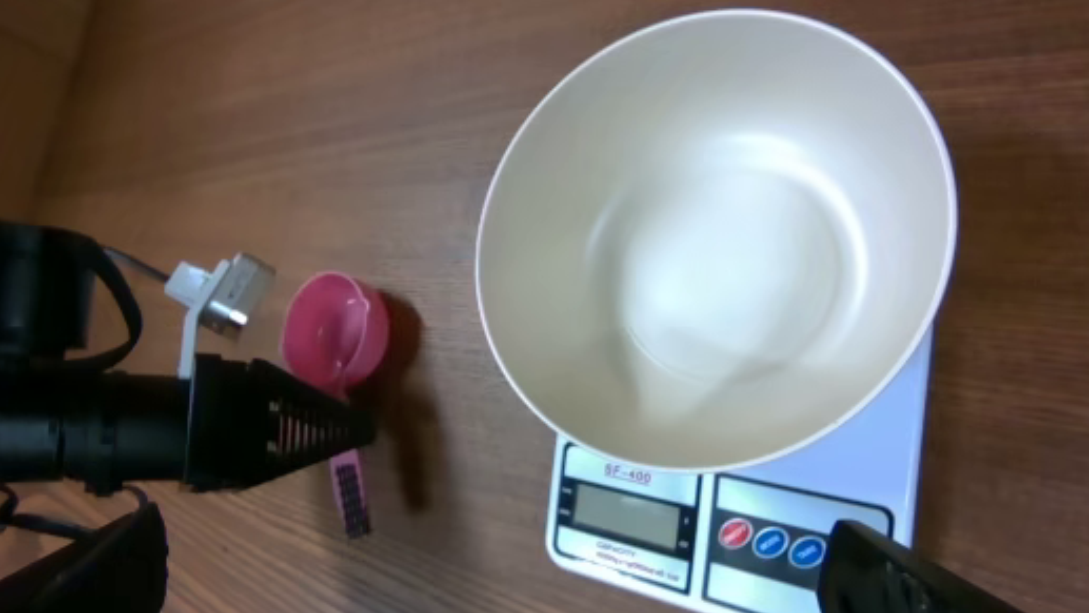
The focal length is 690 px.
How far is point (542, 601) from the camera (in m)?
0.347
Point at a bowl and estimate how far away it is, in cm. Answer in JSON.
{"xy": [719, 224], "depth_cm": 30.1}
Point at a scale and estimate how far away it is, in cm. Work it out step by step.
Position in the image: (708, 542)
Edge pixels: (586, 575), (916, 481)
Size in the image = √((916 - 586)² + (575 - 481)²) = 343 px
True size ≈ 14.7 cm
Distance from the camera = focal length × true size / size in the image = 690 × 14.7 / 343 = 29.6 cm
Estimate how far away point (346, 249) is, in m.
0.479
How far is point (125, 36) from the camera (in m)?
0.740
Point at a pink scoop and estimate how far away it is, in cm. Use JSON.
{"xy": [335, 335], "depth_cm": 43.9}
